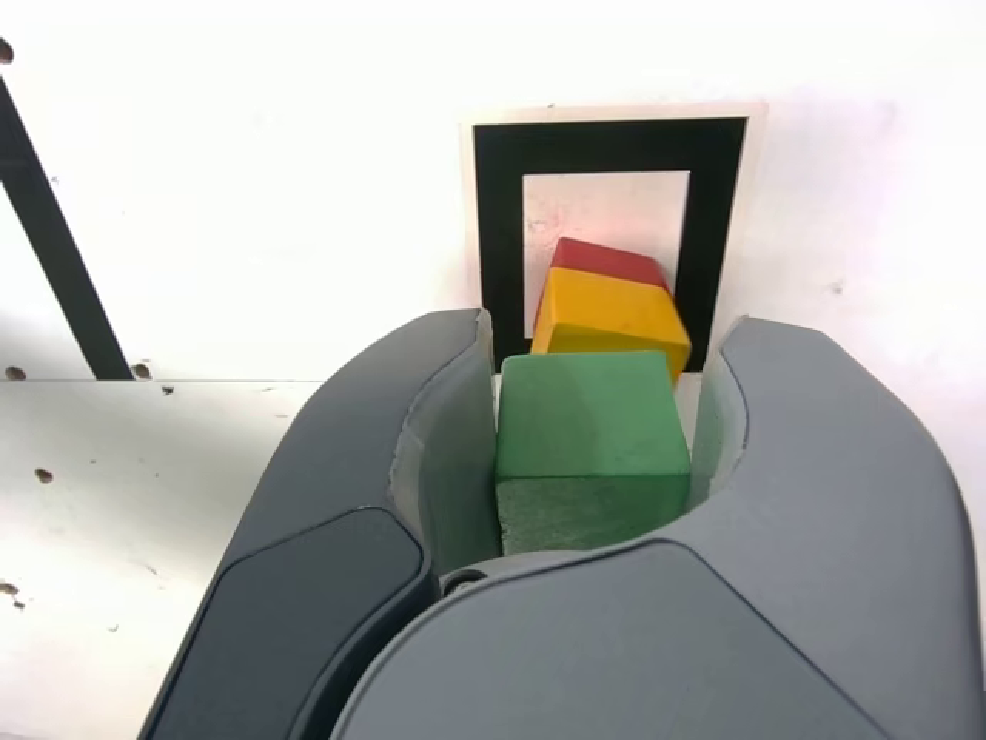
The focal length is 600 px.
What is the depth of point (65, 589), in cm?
37.9
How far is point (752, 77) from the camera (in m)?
0.204
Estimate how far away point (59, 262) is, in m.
0.256
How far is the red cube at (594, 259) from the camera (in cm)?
23.6
